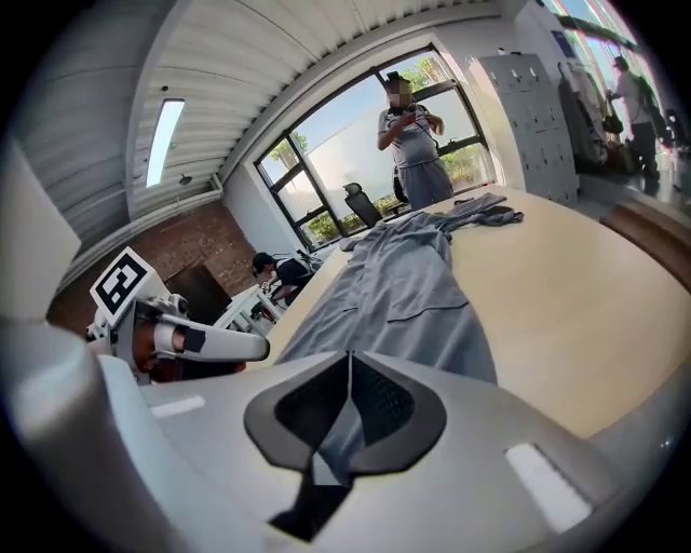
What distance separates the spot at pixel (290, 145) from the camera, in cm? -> Roughly 220.5cm from the viewpoint.
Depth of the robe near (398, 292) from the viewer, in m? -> Roughly 0.344m.
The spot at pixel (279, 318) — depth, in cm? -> Around 152.0cm.
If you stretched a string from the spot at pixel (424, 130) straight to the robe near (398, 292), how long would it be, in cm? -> About 144.9cm apart.
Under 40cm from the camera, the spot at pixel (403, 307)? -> yes
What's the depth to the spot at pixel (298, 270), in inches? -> I'd say 68.2in.
